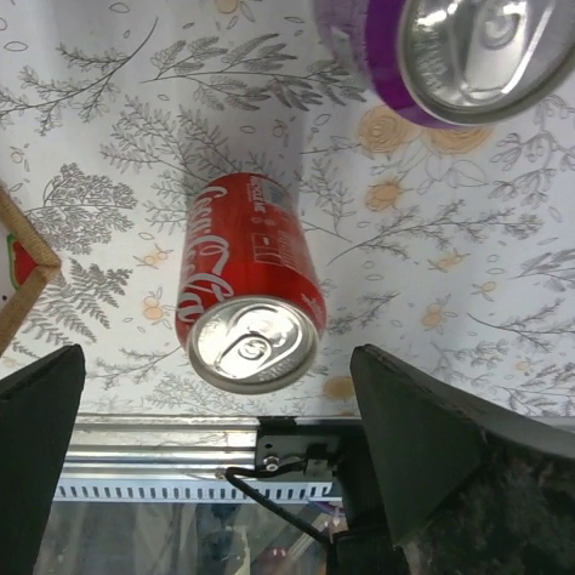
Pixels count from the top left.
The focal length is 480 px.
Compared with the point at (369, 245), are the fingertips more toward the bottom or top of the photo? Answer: Bottom
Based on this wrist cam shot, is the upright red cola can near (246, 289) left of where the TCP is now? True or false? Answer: False
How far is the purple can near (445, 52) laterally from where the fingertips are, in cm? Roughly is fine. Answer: 6 centimetres right
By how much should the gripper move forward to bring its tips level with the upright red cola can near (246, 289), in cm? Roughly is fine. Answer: 4 centimetres
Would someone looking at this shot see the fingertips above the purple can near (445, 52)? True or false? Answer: False
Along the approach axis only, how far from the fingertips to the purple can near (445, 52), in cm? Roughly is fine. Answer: 5 centimetres
